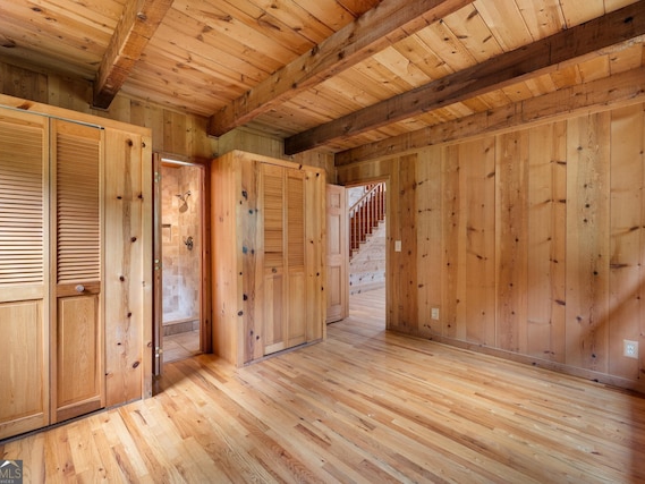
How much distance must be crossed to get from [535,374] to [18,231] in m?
4.31

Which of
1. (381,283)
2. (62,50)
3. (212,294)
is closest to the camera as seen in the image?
(62,50)

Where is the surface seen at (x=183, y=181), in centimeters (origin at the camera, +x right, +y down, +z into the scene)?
(-221, -95, 462)

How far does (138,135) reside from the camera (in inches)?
89.4

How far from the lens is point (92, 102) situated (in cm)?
253

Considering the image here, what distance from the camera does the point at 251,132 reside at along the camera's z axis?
374 cm

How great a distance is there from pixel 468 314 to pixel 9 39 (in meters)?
4.70

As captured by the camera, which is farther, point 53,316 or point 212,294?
point 212,294

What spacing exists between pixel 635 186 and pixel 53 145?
449cm

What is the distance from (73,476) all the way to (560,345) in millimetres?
3906

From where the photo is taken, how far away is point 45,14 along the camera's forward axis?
1.74 metres

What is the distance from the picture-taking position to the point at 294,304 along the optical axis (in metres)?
3.43

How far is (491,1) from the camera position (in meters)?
1.73

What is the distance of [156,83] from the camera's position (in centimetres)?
257

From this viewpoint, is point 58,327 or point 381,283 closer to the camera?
point 58,327

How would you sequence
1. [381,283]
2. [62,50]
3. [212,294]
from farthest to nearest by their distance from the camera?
[381,283] → [212,294] → [62,50]

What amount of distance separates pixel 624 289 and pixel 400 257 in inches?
83.6

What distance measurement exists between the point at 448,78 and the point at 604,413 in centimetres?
284

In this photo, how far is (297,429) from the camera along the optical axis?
2019 millimetres

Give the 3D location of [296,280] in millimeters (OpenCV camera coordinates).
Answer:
(-311, 445, 3447)

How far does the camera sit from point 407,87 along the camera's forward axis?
2.76m

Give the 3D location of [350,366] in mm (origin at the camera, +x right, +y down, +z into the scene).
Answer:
(279, 1260, 3024)

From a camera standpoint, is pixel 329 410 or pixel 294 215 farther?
pixel 294 215
